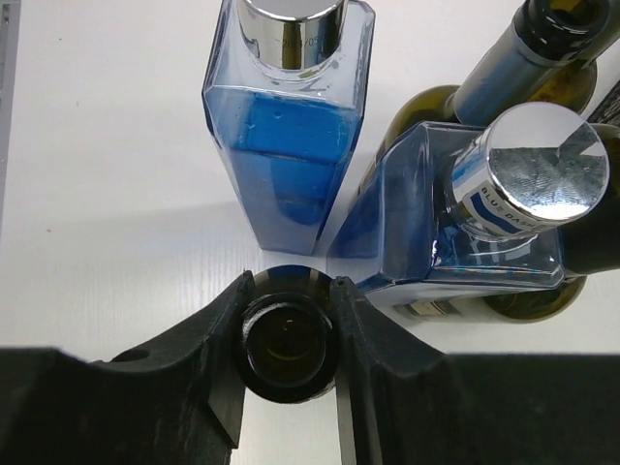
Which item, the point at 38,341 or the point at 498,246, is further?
the point at 38,341

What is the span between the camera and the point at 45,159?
0.408 meters

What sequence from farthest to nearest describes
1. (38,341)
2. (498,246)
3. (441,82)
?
(441,82) → (38,341) → (498,246)

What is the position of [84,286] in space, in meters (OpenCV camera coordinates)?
(-0.232, 0.050, 0.383)

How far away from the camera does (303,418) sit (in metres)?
0.370

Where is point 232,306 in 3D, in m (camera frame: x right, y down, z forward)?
(-0.023, 0.020, 0.108)

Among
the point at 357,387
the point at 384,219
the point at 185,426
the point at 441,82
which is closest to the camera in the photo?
the point at 185,426

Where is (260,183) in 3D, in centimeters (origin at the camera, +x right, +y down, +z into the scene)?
(-2.7, -2.7, 19.5)

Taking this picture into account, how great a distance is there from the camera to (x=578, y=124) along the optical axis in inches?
3.92

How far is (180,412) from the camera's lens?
61 mm

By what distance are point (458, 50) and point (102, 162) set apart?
44.3 centimetres

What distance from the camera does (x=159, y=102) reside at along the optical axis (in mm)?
430

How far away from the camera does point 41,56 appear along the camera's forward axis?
0.434 metres

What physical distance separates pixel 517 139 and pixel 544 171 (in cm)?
1.1

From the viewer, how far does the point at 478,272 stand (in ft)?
0.412

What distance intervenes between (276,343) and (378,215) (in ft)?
0.259

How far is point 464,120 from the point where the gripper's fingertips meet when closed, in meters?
0.121

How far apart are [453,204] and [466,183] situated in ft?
0.039

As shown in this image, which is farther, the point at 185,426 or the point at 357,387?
the point at 357,387

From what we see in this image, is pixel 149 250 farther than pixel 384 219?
Yes

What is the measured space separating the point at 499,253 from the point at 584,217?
0.056m

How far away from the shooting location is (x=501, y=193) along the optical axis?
96 millimetres

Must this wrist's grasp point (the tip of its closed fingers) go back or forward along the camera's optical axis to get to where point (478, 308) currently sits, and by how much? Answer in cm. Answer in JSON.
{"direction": "forward", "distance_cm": 7.9}

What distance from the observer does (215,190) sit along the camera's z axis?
0.412 m

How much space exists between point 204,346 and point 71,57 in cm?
49.7

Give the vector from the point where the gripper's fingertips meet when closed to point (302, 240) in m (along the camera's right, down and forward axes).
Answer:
(-0.002, -0.016, 0.178)

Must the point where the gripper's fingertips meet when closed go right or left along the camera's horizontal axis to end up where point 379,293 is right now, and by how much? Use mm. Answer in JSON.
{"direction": "right", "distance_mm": 38}
